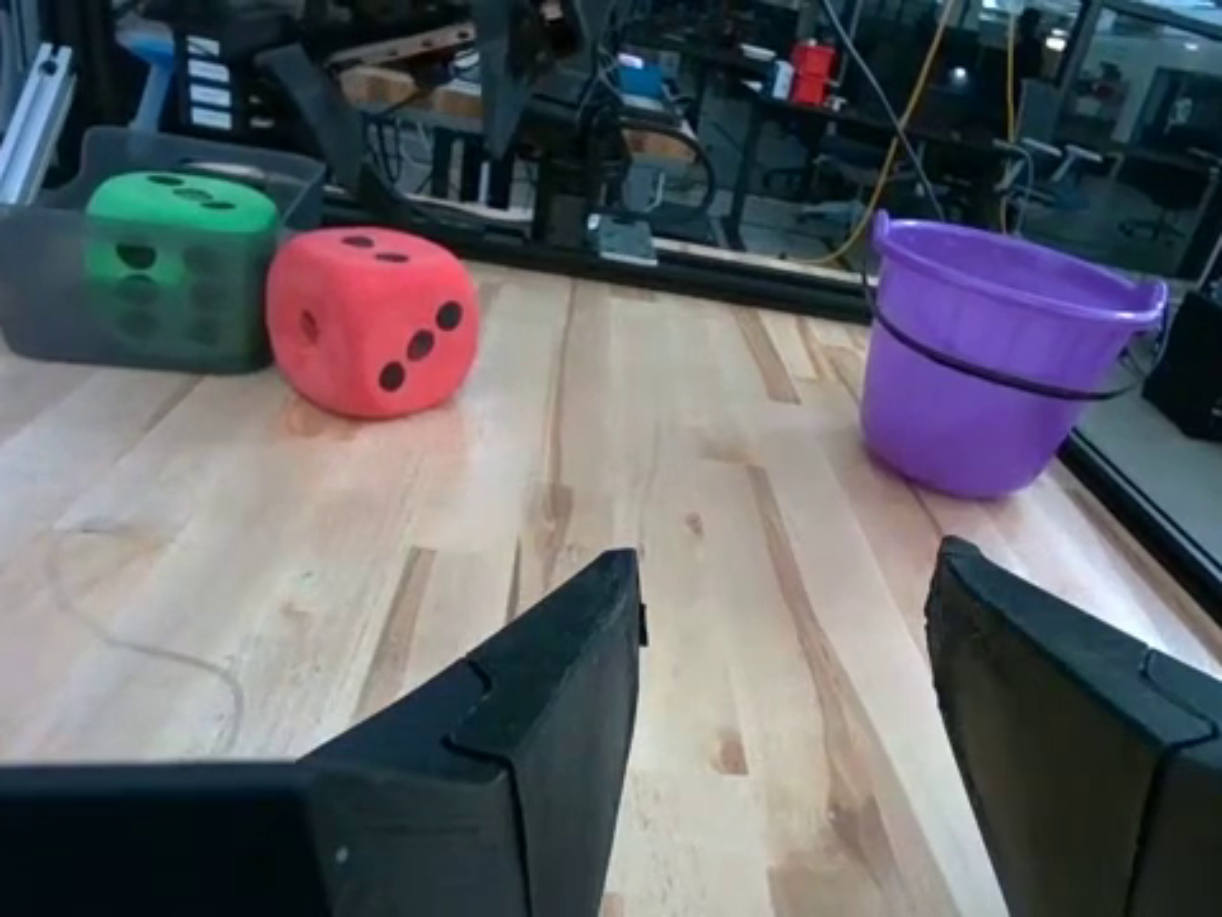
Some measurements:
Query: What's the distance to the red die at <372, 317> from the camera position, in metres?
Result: 0.405 metres
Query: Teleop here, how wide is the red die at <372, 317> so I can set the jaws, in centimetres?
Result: 10.7 centimetres
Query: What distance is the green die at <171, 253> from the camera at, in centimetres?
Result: 40.4 centimetres
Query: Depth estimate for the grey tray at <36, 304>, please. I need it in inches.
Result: 16.0 inches
